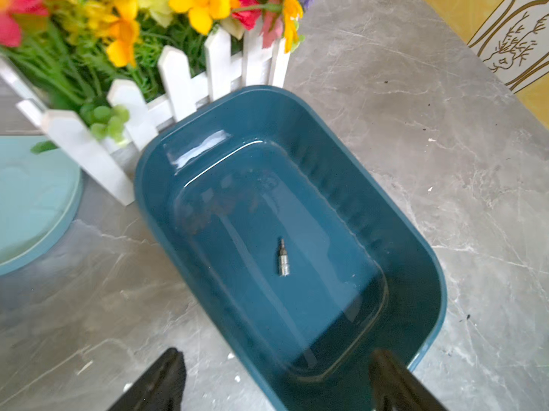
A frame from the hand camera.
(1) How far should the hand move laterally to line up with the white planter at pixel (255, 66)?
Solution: left: 16 millimetres
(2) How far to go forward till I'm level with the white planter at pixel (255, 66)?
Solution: 191 millimetres
